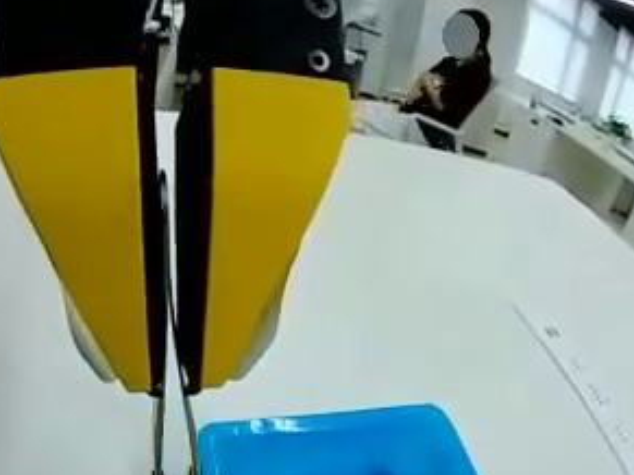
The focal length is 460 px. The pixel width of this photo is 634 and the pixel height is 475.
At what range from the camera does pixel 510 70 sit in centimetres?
419.0

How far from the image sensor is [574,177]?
2.826 m

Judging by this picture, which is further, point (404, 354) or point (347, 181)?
point (347, 181)

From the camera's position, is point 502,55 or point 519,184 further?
point 502,55

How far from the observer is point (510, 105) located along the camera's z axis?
128.51 inches

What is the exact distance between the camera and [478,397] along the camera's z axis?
30.4 cm

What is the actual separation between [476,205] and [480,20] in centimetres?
177.0

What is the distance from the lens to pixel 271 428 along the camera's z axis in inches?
6.71

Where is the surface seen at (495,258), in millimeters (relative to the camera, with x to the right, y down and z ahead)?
(210, 19, 511)

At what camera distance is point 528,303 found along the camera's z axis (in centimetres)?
44.5

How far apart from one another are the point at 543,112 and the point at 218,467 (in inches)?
136.43

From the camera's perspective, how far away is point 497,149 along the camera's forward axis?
12.685ft

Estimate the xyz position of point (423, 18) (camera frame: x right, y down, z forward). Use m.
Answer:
(1.159, -2.114, 4.103)

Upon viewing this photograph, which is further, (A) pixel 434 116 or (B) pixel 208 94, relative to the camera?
(A) pixel 434 116

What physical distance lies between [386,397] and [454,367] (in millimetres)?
75

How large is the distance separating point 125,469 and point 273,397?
0.095 metres

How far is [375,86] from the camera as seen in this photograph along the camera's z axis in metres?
4.452
